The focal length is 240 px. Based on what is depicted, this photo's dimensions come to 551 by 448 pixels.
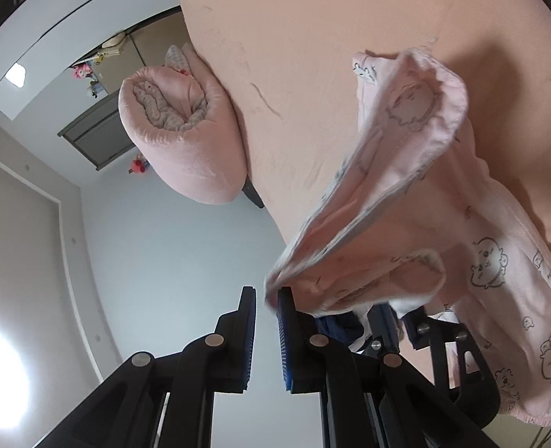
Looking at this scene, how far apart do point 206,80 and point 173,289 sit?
6.693 ft

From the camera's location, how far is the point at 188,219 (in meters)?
2.42

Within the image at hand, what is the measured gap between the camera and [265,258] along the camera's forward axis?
7.476 ft

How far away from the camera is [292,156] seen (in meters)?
0.49

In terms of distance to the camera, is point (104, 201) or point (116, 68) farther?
point (104, 201)

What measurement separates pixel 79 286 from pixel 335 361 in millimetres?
3041

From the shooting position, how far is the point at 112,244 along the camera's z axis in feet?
7.83

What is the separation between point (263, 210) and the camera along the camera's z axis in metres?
2.41

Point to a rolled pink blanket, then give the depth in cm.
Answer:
(183, 143), 68.8 cm

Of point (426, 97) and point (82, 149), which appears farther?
point (82, 149)

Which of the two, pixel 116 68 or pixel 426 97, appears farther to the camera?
pixel 116 68

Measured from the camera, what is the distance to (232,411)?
1.92m

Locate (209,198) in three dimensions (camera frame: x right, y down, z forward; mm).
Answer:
(-301, -118, 1078)

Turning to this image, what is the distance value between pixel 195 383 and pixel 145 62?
6.911ft

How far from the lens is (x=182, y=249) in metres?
2.34

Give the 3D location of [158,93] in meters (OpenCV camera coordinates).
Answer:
(-0.472, -0.537, 0.803)

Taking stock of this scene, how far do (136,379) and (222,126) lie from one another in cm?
78.8

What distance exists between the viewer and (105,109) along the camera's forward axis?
1879 mm
